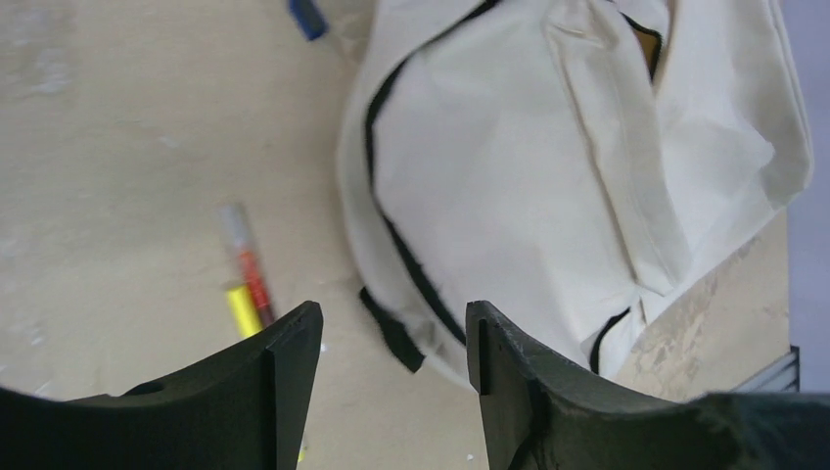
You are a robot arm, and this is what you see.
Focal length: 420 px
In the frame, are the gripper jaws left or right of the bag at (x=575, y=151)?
Left.
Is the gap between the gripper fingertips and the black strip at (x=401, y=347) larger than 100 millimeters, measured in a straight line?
Yes.
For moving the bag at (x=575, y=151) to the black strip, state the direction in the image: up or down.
Down.
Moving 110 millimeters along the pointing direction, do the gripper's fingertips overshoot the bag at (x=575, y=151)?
No.
